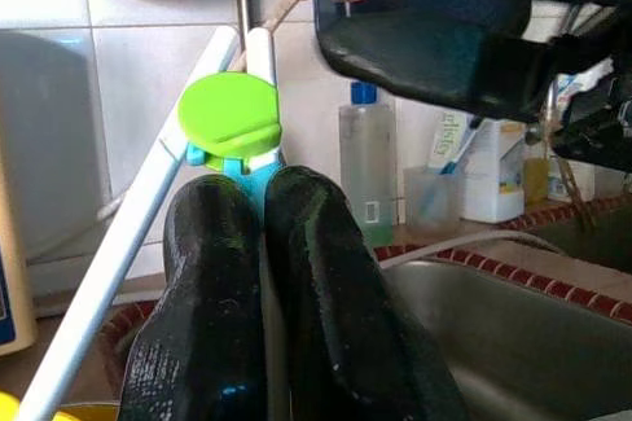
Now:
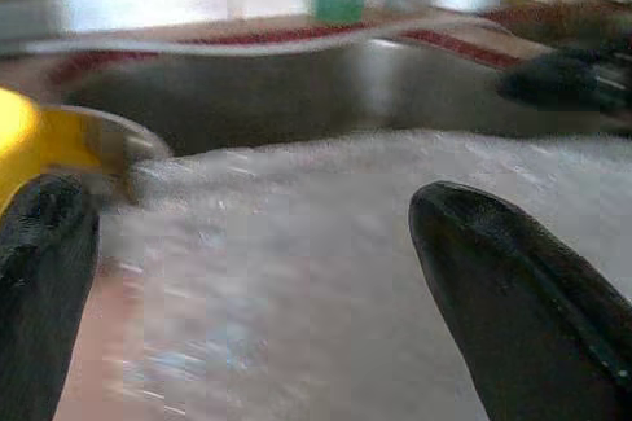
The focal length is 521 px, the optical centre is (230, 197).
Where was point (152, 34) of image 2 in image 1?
hidden
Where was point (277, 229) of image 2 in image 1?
out of view
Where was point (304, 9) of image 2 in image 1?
hidden
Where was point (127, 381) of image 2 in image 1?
out of view
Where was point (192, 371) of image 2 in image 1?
out of view
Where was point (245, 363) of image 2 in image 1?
out of view
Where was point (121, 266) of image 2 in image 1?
out of view
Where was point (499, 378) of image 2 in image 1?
on the gripper
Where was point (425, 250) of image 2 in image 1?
on the gripper
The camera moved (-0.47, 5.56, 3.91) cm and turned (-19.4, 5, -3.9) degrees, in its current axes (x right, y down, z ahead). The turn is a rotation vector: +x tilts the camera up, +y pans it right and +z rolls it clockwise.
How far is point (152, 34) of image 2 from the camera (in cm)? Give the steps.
Match in image 1: hidden, so can't triangulate
Depth: about 51.9 cm
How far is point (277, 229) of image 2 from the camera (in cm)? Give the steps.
Match in image 1: out of view, so can't triangulate
Depth: about 16.7 cm
